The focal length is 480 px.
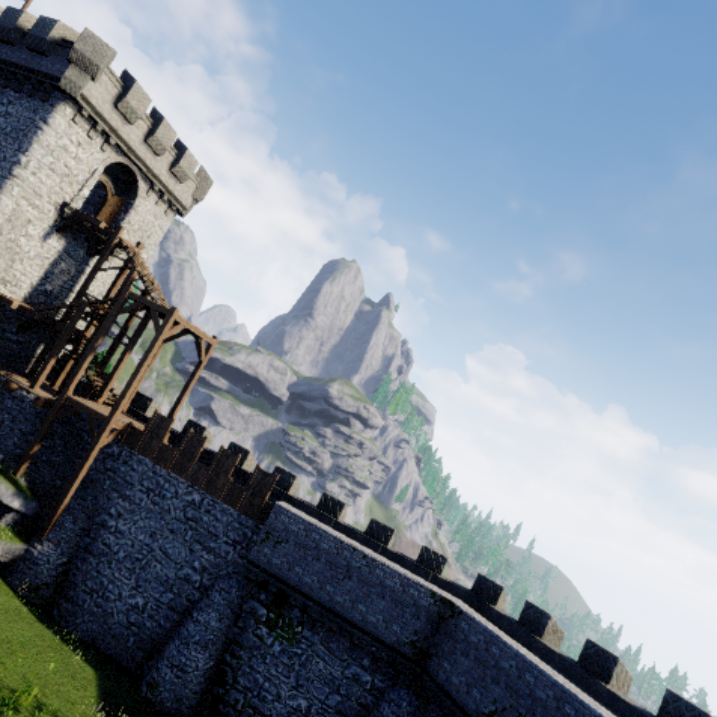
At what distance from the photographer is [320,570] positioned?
19005 millimetres

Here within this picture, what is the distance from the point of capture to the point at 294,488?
25155mm

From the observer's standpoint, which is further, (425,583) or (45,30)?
(45,30)

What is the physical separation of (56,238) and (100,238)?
2.44 metres

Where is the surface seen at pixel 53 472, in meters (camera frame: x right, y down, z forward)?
(-14.59, 5.60, 23.32)

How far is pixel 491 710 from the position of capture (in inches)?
555

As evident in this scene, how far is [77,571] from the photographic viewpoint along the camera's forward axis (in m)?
21.8

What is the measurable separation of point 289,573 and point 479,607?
888 centimetres

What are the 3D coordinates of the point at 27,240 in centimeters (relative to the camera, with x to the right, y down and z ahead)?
(-1743, -606, 2692)

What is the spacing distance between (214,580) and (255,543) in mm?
2516

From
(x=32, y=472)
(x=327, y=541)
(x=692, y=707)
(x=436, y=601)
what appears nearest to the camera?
(x=692, y=707)

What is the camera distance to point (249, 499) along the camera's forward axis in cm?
2110

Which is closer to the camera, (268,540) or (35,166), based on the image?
(268,540)

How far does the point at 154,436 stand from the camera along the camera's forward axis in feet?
75.8

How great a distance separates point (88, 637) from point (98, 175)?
24.2 meters

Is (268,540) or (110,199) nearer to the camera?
(268,540)

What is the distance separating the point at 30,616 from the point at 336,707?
12.9 m

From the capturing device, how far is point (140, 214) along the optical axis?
32.6 meters

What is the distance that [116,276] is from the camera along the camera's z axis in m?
29.9

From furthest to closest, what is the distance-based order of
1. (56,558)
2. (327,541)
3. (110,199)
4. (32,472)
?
1. (110,199)
2. (32,472)
3. (56,558)
4. (327,541)

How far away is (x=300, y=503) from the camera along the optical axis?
24071 millimetres

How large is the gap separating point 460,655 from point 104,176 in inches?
1267

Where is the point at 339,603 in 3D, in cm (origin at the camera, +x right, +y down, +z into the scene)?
(-73, 983, 1843)
